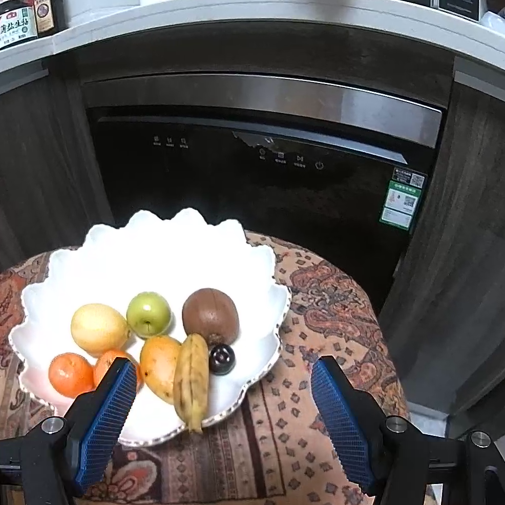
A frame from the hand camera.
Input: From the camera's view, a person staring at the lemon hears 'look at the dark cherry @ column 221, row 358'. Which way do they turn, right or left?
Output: right
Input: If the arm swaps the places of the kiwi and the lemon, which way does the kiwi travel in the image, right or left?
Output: left
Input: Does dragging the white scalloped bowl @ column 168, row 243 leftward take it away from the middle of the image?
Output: yes
